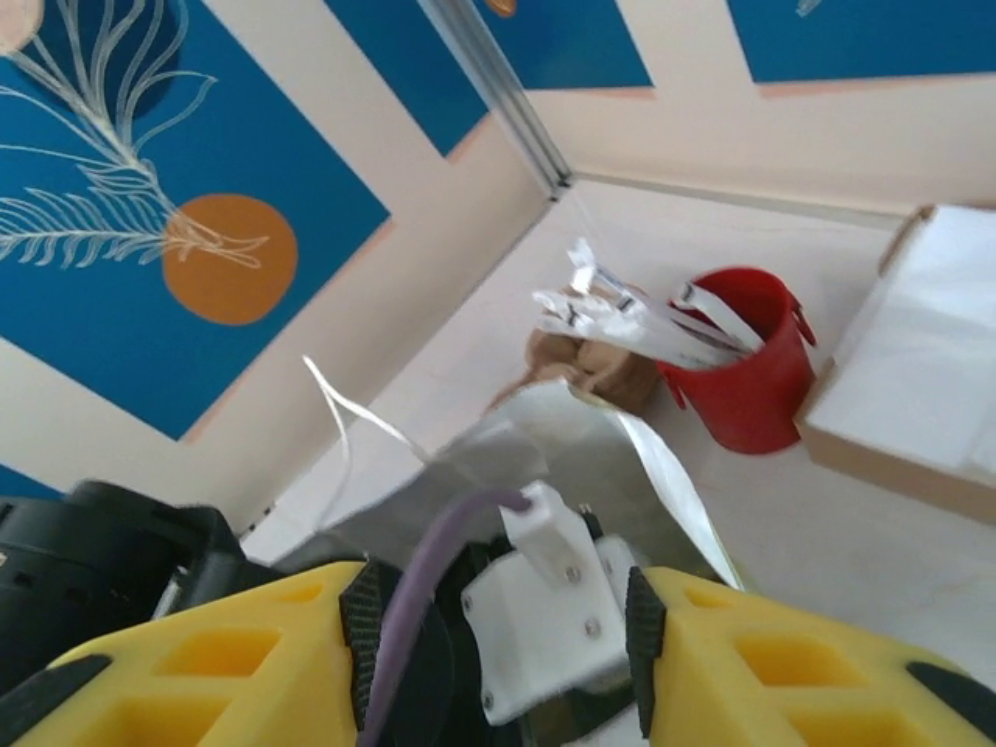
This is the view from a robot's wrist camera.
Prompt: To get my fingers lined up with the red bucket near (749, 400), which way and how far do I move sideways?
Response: 17.2 centimetres to the right

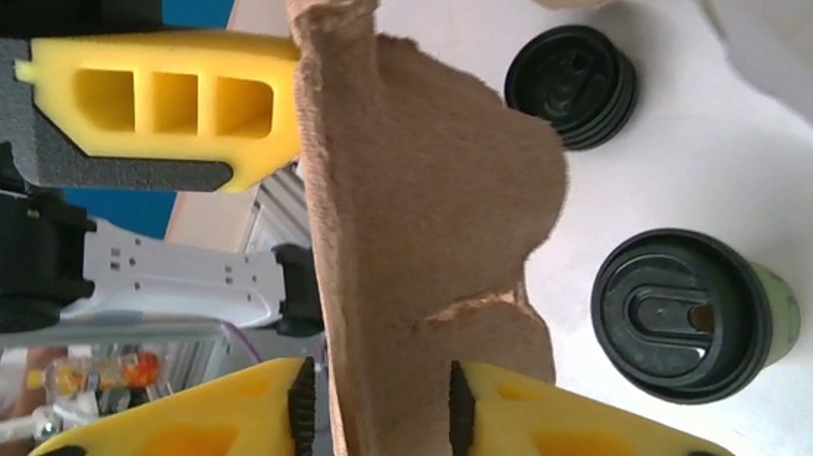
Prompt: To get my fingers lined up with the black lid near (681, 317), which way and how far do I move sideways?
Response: 15.0 centimetres to the right

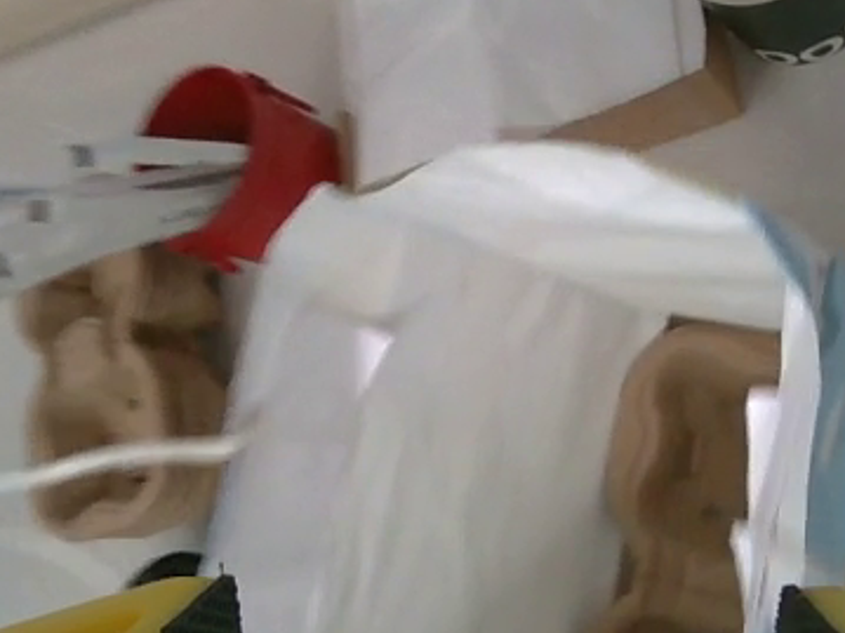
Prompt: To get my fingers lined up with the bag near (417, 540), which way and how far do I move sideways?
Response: 2.7 centimetres to the left

